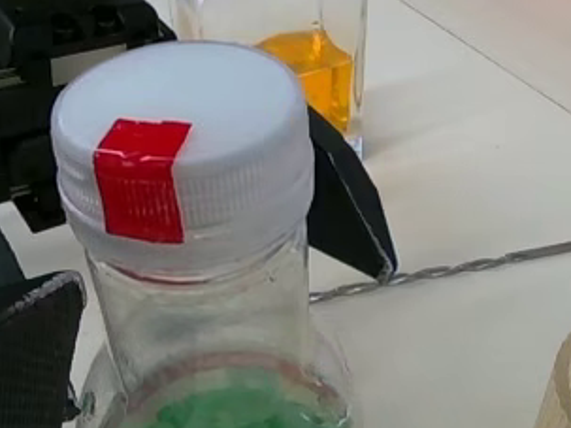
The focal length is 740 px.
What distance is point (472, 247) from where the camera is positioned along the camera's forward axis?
14.26 inches

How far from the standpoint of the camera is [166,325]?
0.118 metres

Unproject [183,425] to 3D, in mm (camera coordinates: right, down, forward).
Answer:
(-19, 40, 136)

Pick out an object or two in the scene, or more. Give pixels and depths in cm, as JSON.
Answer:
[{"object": "long spoon", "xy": [479, 264], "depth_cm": 35.3}]

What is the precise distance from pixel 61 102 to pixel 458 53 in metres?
0.455

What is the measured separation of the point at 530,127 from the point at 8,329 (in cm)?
41.5

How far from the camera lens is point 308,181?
4.34 inches

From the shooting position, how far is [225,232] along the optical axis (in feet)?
0.332

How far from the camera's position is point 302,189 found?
0.108 m

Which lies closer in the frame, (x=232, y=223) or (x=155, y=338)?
(x=232, y=223)

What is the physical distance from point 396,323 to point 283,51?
0.141m

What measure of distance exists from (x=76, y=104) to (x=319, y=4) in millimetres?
270

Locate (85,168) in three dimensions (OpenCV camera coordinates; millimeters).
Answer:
(-26, -6, 96)

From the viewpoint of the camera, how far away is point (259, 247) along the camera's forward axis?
0.106 m

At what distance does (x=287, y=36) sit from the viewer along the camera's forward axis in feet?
1.175

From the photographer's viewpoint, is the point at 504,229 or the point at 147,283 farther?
the point at 504,229

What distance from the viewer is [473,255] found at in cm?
35.9

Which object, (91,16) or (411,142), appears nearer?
(91,16)
